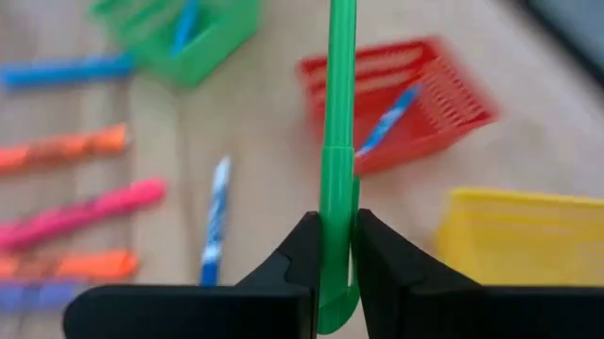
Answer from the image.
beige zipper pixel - no beige zipper in view
the point at (252, 93) z distance from camera - 0.32 m
the green marker located at (336, 141) observed depth - 0.10 m
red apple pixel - red apple not visible
